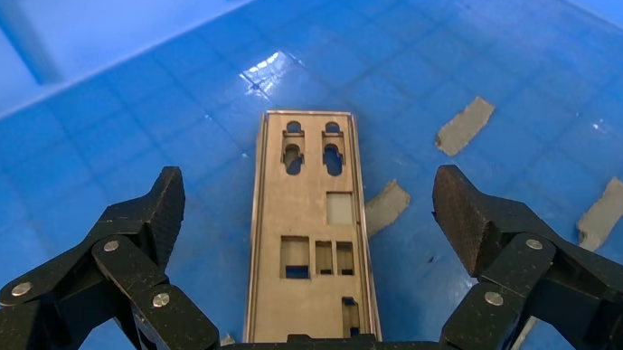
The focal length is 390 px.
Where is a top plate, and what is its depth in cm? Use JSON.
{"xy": [312, 229], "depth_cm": 15.7}
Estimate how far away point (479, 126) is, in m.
0.20
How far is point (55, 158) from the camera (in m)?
0.18
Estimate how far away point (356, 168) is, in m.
0.17
